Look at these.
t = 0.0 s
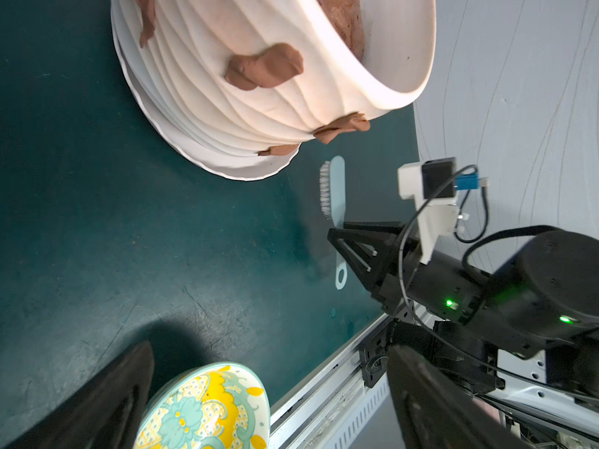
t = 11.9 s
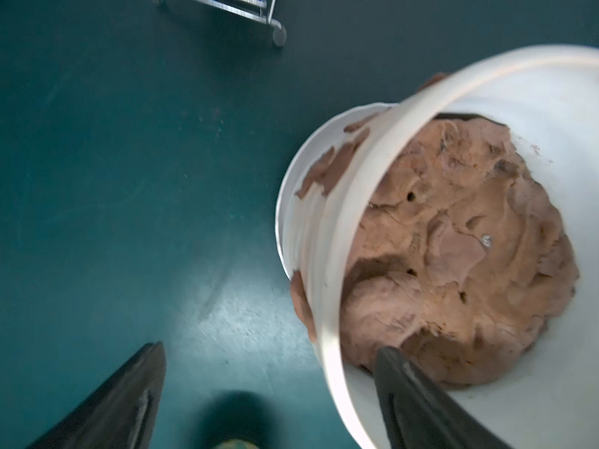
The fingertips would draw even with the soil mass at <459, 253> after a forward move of 7.0 cm.
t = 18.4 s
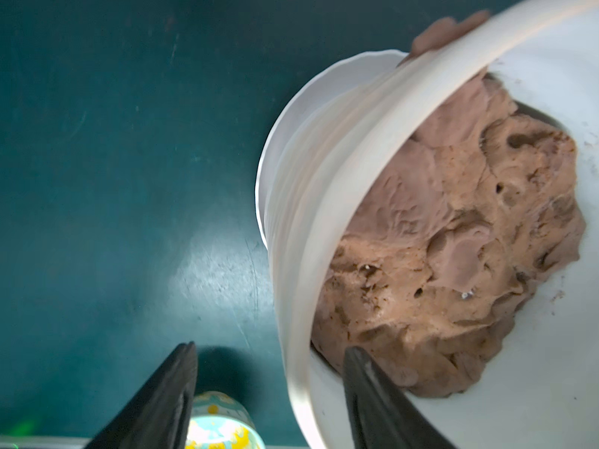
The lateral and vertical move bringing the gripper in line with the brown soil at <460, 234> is 9.9 cm to the right and 2.2 cm up.
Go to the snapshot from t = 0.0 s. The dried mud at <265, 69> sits 11.9 cm from the gripper's fingertips.
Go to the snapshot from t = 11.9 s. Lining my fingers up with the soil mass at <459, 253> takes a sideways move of 11.9 cm to the right.
